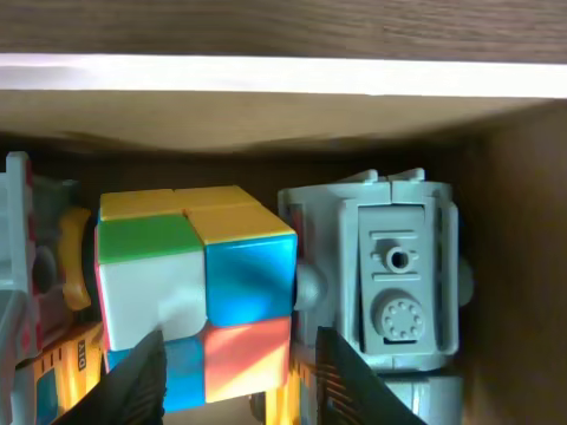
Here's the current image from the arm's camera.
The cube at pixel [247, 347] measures 24 mm across.
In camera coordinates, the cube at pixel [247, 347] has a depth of 108 mm.
